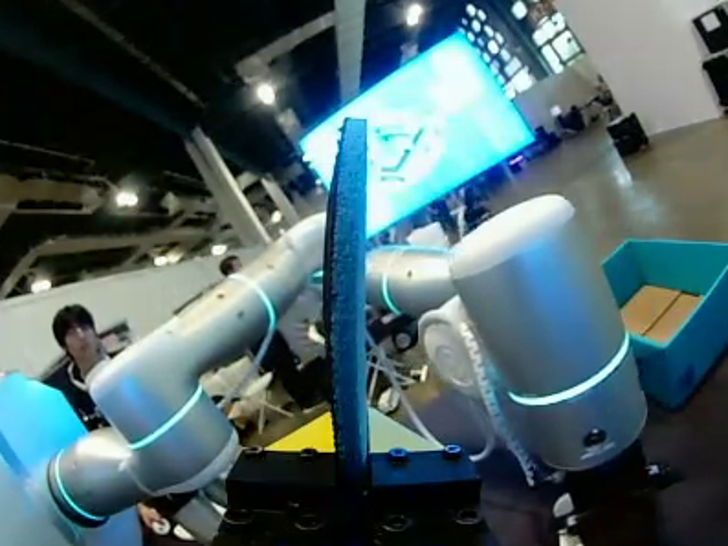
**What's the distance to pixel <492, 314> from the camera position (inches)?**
About 8.9 inches.

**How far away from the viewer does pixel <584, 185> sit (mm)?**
About 4511 millimeters.

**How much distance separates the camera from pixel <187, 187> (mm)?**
About 6682 millimeters.

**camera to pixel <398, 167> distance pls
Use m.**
About 1.832 meters.

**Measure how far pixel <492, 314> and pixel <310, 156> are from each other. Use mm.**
About 1843 millimeters.

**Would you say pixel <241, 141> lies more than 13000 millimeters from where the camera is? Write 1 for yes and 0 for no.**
0

